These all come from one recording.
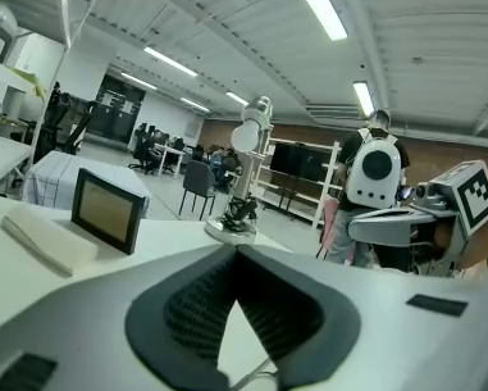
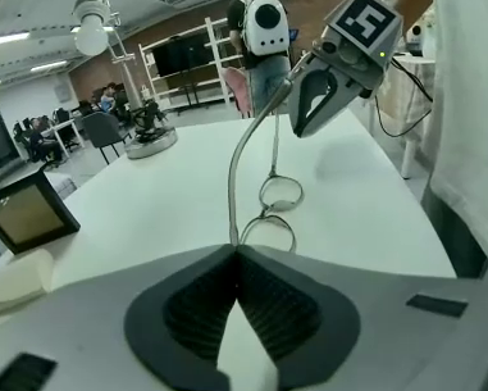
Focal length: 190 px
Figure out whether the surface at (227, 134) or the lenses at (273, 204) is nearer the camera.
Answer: the lenses at (273, 204)
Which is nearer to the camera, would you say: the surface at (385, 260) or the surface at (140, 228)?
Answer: the surface at (385, 260)
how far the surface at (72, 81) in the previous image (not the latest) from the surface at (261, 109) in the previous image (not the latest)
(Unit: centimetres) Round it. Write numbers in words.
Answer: five hundred ten centimetres
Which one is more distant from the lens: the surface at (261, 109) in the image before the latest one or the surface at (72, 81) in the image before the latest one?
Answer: the surface at (72, 81) in the image before the latest one
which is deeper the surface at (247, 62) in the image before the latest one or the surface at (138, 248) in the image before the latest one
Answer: the surface at (247, 62) in the image before the latest one
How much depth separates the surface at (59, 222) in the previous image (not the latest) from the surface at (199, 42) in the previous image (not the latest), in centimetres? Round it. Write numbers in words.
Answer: two hundred thirty-six centimetres
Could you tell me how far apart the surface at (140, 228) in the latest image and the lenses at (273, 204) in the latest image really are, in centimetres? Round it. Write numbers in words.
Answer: seventeen centimetres
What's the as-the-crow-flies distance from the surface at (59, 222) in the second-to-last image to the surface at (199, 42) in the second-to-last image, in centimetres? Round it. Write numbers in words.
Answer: three hundred sixty-four centimetres
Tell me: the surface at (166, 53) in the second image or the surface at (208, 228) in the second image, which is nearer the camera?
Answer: the surface at (208, 228) in the second image
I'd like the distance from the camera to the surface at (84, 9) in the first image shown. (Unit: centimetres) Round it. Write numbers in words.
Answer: one hundred sixty-nine centimetres
